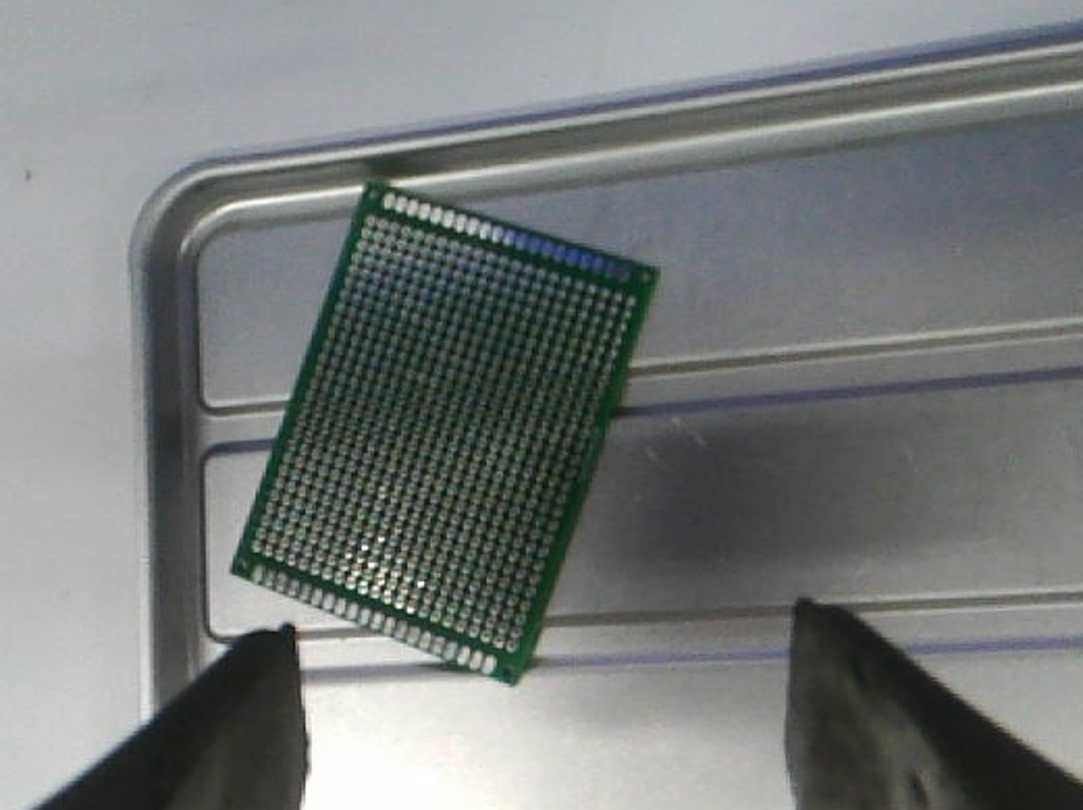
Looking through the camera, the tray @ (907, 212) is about 17.3 centimeters away.
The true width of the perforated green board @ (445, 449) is 5.9 centimeters.
